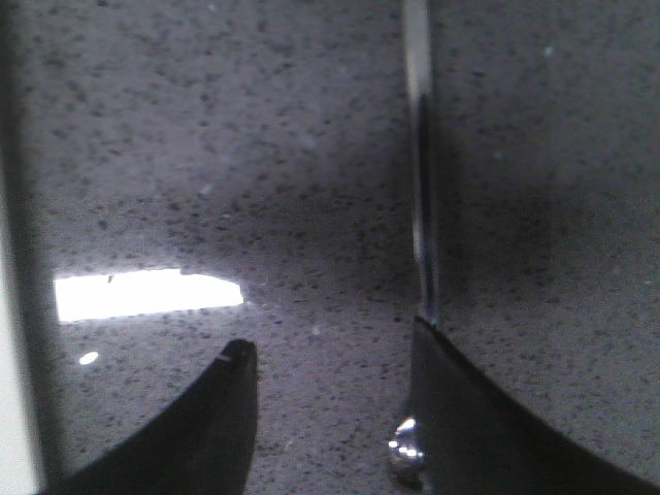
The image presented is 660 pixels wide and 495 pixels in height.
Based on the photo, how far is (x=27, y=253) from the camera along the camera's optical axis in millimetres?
174

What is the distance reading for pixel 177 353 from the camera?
0.18m

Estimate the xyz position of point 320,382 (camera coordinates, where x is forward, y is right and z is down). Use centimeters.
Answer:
(18.7, -0.2, 5.4)

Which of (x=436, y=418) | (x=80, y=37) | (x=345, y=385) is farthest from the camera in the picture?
(x=345, y=385)

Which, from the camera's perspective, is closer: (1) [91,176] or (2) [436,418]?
(2) [436,418]

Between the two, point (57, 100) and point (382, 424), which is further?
point (382, 424)

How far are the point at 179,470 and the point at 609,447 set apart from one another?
19.0cm

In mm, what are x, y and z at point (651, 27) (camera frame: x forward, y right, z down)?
(172, 109, -70)

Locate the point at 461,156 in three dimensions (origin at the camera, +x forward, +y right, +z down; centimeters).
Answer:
(17.6, 4.7, -2.7)

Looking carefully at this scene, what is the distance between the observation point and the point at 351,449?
7.56 inches

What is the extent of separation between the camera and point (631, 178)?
0.592ft

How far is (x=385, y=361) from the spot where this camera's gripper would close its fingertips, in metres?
0.07

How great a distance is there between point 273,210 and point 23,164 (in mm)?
84

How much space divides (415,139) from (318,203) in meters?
0.04

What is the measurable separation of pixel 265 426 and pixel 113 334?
6.4cm

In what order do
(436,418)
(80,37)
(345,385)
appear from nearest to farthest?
(436,418), (80,37), (345,385)

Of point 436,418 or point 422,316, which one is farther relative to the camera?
point 422,316

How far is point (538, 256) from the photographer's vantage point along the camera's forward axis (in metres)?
0.18

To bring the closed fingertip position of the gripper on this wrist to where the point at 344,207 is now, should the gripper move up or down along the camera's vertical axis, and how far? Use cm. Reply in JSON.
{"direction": "up", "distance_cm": 4.2}

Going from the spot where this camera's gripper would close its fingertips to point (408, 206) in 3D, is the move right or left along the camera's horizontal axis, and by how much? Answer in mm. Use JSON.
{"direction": "right", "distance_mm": 26}

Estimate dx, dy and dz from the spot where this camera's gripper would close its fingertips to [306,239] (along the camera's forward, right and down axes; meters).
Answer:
(0.062, -0.010, -0.030)

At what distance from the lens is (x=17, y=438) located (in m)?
0.18

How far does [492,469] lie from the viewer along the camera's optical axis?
68 mm

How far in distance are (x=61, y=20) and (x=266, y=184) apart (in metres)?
0.08

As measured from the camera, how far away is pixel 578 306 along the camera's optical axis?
18.7 cm

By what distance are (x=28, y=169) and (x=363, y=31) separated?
120 millimetres

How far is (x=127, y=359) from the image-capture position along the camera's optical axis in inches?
7.16
